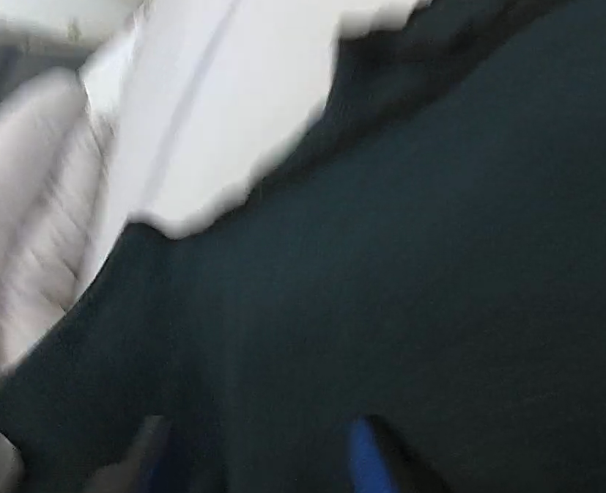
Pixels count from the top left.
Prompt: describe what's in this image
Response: A blurry, tilted close-up of dark fabric lying over a white surface, with puffy pale material at the left and blue-edged gripper tips at the bottom.

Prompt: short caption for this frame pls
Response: Dark cloth on white surface, wrist-cam close-up

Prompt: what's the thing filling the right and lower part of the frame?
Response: It's a large piece of very dark, teal-tinged fabric, possibly a garment.

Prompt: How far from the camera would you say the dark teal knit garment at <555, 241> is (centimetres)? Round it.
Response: 10 cm

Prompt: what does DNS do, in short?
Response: Translates domain names to IP addresses

